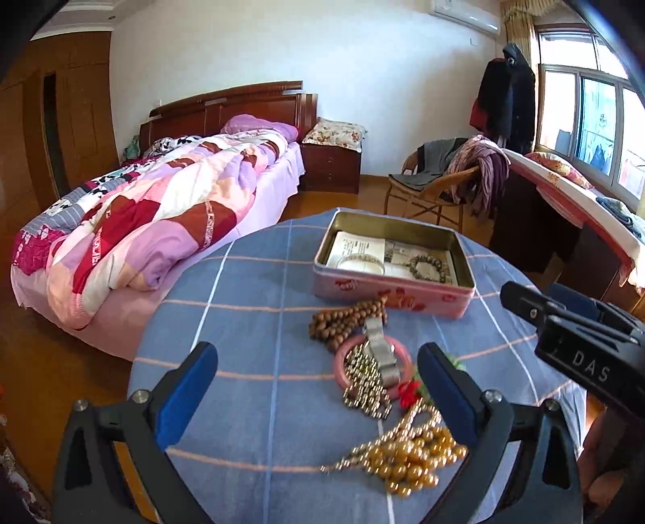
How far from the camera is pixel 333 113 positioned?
2.007 m

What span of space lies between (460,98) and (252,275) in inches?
107.84

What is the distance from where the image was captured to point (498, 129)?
1379mm

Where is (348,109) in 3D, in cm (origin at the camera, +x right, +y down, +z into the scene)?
(32.3, -158.1, 197.3)

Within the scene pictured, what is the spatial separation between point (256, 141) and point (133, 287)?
4.155 feet

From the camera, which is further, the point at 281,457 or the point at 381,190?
the point at 381,190

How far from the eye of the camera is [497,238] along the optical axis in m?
1.405

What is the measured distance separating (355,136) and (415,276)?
1974 millimetres

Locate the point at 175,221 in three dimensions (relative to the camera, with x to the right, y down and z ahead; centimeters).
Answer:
(-36.6, -14.0, 56.5)

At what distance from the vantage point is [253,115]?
1.894m

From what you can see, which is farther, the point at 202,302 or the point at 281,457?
the point at 202,302

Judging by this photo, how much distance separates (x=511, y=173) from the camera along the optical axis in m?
1.116

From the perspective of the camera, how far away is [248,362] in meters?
0.229

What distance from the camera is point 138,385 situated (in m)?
0.184

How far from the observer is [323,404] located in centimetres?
19.7

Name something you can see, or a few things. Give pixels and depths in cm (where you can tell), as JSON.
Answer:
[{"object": "pink tin", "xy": [393, 296], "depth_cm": 27.4}, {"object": "silver watch", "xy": [381, 348], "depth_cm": 22.3}, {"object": "pink bangle", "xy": [340, 356]}, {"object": "gold bead necklace", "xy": [407, 459]}, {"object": "bed", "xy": [141, 225]}]

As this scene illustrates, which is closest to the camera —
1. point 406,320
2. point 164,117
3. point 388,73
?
point 406,320

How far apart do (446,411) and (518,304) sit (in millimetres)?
92
